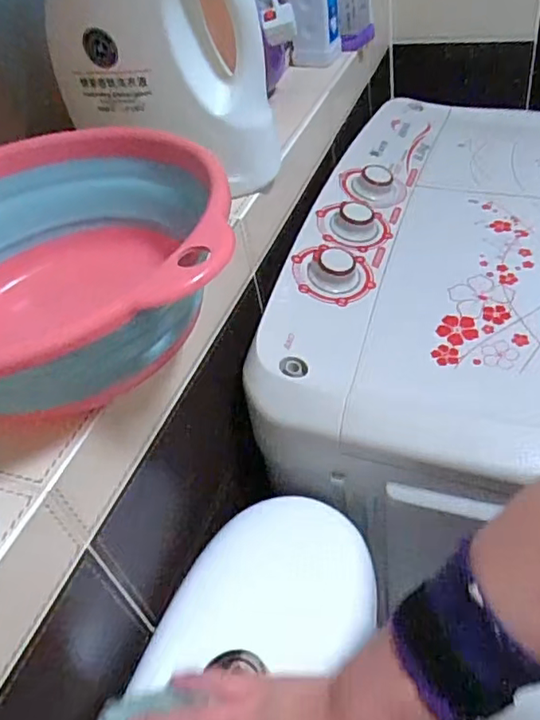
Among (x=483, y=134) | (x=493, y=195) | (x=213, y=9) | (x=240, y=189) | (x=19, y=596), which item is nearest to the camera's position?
(x=19, y=596)

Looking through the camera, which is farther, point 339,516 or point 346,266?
point 346,266

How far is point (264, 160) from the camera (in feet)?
1.843

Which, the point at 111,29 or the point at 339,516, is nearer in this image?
the point at 111,29

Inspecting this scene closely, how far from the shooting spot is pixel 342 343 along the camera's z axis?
22.26 inches

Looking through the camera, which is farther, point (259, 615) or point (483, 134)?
point (483, 134)

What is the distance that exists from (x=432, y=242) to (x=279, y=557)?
0.380 m

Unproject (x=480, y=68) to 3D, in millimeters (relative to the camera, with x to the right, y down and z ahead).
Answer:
(411, -569, 1066)

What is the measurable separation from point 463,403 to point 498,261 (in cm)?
20.0

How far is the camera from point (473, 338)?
552 millimetres

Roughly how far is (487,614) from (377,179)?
22.27 inches

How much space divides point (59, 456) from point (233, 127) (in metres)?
0.324

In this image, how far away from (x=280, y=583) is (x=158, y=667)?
117mm

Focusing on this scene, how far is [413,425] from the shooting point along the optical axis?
1.650ft

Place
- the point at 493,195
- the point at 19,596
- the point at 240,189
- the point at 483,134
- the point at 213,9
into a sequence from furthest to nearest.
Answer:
the point at 483,134 → the point at 493,195 → the point at 240,189 → the point at 213,9 → the point at 19,596

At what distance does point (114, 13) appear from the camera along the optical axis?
46.5 cm

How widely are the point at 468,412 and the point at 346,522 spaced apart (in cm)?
15.5

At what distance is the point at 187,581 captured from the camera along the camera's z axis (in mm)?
539

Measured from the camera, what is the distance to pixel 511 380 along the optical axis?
51.4 cm

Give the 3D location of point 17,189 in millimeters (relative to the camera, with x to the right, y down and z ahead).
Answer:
(-206, -140, 483)

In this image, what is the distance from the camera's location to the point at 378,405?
519 mm

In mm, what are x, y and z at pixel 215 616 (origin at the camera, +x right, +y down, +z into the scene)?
(-45, 220, 524)

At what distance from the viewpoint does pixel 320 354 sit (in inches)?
21.99
